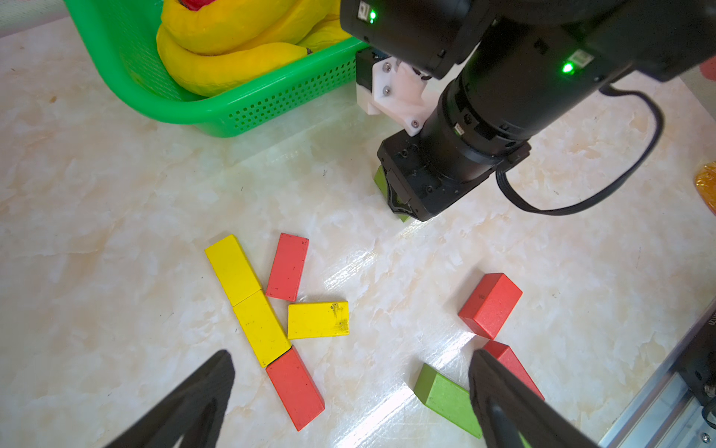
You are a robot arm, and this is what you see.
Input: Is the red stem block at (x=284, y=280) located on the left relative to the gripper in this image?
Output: yes
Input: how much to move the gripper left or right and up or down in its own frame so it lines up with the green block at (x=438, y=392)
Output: 8.0 centimeters right, 15.3 centimeters down
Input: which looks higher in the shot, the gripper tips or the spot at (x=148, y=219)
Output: the spot at (x=148, y=219)
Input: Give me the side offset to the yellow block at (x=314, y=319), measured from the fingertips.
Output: 3.8 centimeters left
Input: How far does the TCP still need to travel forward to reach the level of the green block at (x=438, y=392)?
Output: ~7.8 centimeters
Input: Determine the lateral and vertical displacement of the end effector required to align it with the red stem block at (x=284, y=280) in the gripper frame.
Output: 6.8 centimeters left, 7.6 centimeters down
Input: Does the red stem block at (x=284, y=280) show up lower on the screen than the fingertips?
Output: no
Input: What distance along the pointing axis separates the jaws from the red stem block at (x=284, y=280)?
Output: ~13.5 centimeters
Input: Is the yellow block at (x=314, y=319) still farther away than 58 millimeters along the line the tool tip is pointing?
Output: yes
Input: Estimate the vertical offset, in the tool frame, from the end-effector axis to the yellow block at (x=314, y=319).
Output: 10.5 centimeters down
